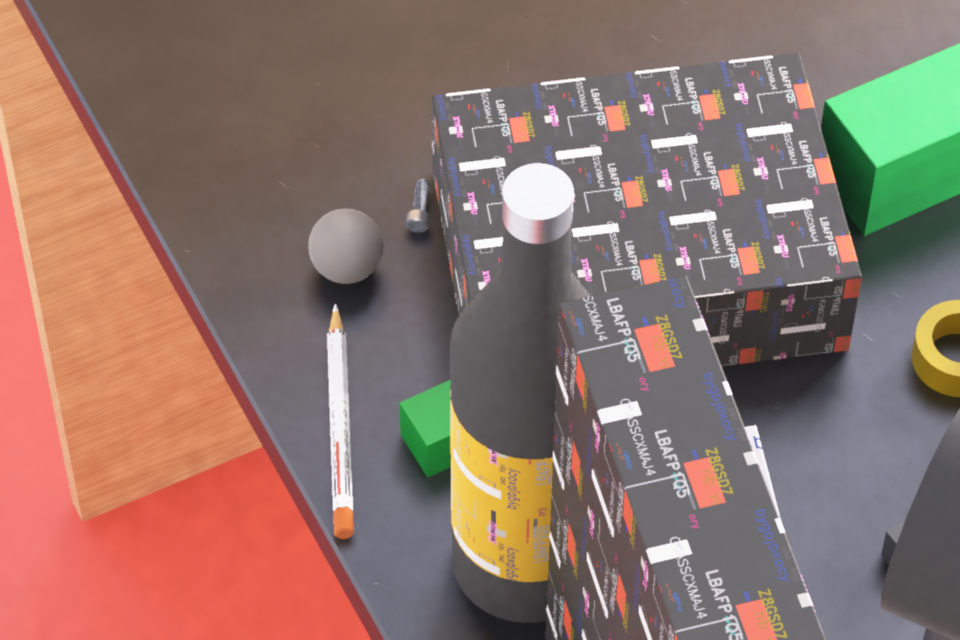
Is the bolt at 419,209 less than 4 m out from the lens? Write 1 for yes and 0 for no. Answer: 1
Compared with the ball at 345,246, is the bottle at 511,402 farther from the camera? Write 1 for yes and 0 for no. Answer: 0
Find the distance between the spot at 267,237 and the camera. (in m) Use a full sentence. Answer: By my estimate, the spot at 267,237 is 1.67 m from the camera.
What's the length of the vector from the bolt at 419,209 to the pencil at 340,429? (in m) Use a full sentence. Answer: distance from the bolt at 419,209 to the pencil at 340,429 is roughly 0.15 m
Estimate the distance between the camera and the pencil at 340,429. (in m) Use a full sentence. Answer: The camera depth at the pencil at 340,429 is 1.58 m.
